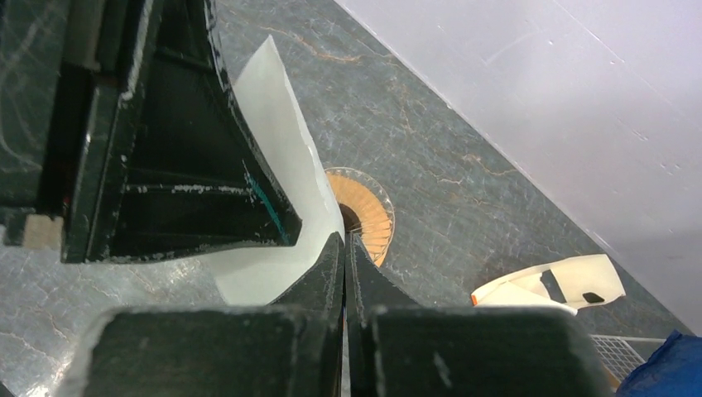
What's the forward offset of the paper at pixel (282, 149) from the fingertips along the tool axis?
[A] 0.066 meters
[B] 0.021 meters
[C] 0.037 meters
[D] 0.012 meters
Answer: C
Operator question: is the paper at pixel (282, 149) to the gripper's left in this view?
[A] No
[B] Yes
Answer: B
